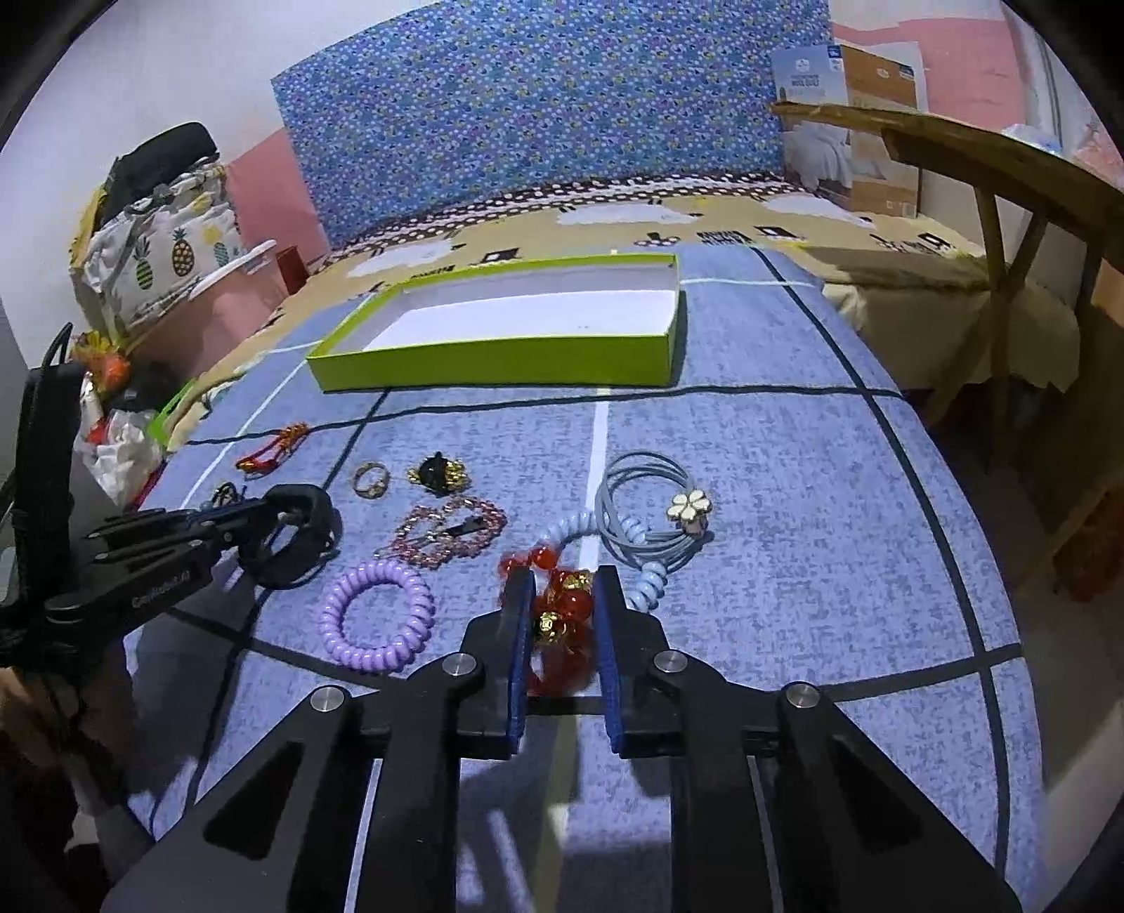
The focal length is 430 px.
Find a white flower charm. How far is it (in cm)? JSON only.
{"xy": [688, 511], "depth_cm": 15.2}
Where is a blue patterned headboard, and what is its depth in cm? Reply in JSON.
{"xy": [669, 109], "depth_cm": 99.0}
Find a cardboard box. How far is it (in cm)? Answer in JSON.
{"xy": [844, 166], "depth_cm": 75.4}
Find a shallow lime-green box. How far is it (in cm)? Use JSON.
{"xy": [598, 322], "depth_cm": 30.6}
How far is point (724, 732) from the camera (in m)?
0.057
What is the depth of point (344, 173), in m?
1.132
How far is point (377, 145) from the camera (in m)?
1.074
